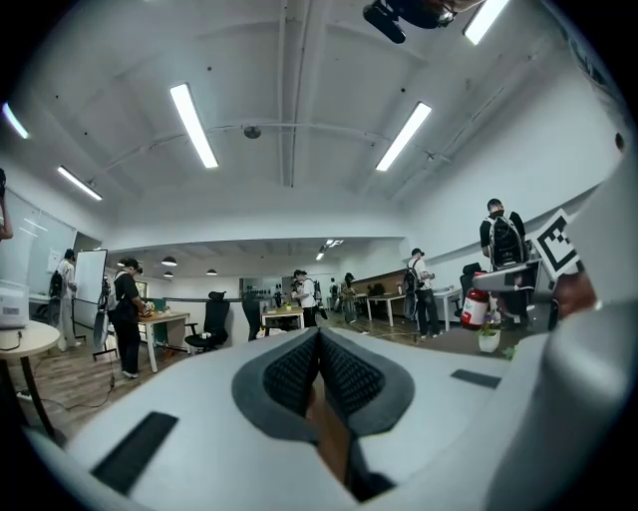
Input: What is the distance between the camera and the spot at <418, 256>? In feet, please.
Output: 9.2 ft
Input: the spot at <275, 216> vs the spot at <260, 139>, which is further away
Output: The spot at <275, 216>
Input: Can you measure the spot at <287, 251> to the spot at <208, 288>? In feet, please.
Output: 11.2 ft
Input: The spot at <287, 251> and the spot at <263, 174>: which one is nearer to the camera?
Output: The spot at <263, 174>
Input: What's the distance to the spot at <285, 233> from the camera position? In feet, please.
Output: 9.5 ft
Input: Is the spot at <208, 288> more than 40 ft from where the picture was taken?
Output: No
Input: How far are the spot at <285, 233> and the spot at <275, 216> from each other? In feet, please.
Output: 1.4 ft
Input: what is distance between the spot at <418, 256> and the spot at <263, 174>
In feet, please.
Output: 12.1 ft
